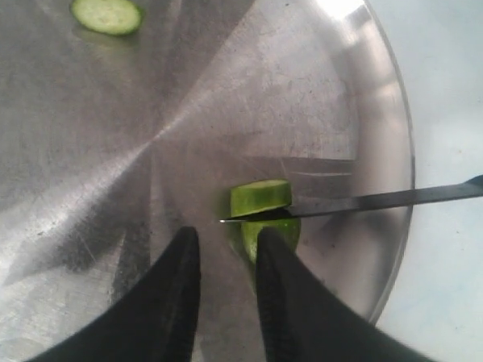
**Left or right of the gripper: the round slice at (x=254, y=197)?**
right

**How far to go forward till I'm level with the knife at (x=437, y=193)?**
~9 centimetres

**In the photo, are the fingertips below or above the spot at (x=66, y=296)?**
above

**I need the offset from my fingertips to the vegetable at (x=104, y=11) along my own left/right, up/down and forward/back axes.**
left by 5 centimetres; up by 7 centimetres; forward by 7 centimetres

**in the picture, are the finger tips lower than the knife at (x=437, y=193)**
yes

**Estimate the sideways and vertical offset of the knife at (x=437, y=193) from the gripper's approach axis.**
right by 11 centimetres; down by 2 centimetres

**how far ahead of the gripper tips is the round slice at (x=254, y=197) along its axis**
~4 centimetres

